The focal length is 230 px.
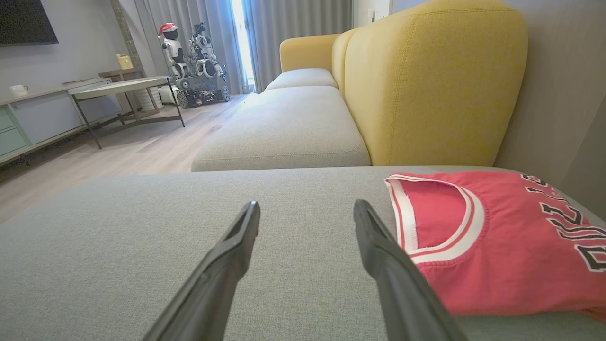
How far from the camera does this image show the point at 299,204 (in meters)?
0.376

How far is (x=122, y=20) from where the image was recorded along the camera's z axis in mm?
2733

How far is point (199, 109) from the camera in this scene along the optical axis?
3002 millimetres

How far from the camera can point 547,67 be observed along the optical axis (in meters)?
0.455

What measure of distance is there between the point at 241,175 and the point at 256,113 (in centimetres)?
55.9

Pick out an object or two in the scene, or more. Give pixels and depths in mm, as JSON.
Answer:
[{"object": "jersey", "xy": [497, 246], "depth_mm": 216}, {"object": "table", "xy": [123, 90], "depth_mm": 1870}]

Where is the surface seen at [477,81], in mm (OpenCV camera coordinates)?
(384, -237, 501)

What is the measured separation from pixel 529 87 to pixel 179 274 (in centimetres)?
76.8

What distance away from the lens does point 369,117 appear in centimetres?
73.1

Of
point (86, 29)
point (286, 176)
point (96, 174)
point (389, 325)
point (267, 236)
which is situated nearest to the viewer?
point (389, 325)

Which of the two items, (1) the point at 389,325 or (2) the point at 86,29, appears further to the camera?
(2) the point at 86,29

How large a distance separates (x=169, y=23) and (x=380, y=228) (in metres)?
4.229

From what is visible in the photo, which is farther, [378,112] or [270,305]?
[378,112]

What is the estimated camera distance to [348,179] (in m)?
0.447

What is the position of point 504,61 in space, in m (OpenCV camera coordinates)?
(0.432, -0.274, 0.479)

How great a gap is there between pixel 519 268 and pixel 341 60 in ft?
5.540

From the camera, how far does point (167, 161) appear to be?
63.05 inches

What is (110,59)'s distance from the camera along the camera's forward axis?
265.0 centimetres
